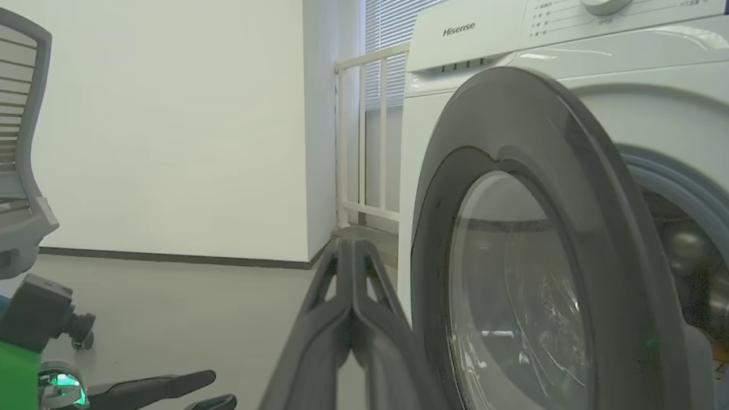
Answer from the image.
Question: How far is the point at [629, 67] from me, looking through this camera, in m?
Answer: 0.374 m or so.

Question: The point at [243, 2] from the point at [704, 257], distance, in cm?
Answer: It's about 176.1 cm.

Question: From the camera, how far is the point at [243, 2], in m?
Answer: I'd say 1.615 m.

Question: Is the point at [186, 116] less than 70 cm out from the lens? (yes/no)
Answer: No

